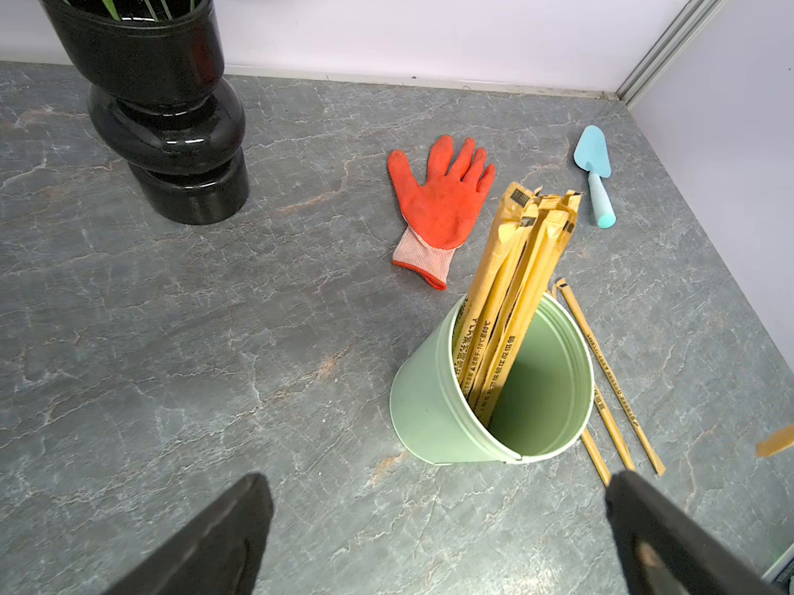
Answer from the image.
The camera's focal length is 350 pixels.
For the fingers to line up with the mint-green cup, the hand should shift 3.1 in to the right.
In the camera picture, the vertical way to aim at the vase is up.
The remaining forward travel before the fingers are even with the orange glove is 14.7 in.
